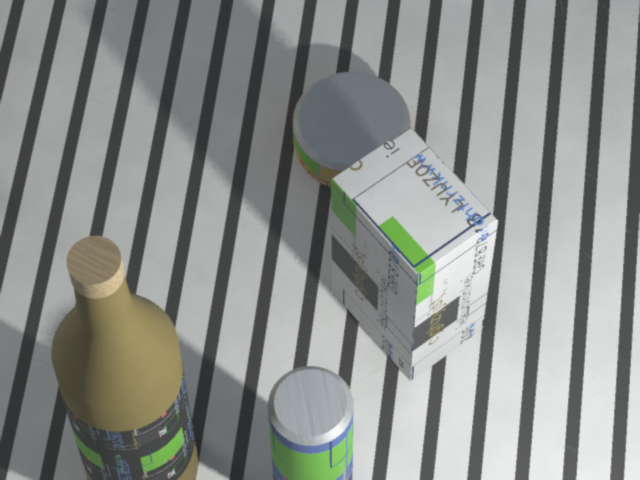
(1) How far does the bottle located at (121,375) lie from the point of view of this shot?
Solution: 1.15 m
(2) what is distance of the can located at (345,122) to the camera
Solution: 1.44 m
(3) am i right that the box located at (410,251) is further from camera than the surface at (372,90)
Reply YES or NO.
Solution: NO
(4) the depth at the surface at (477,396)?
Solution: 1.37 m
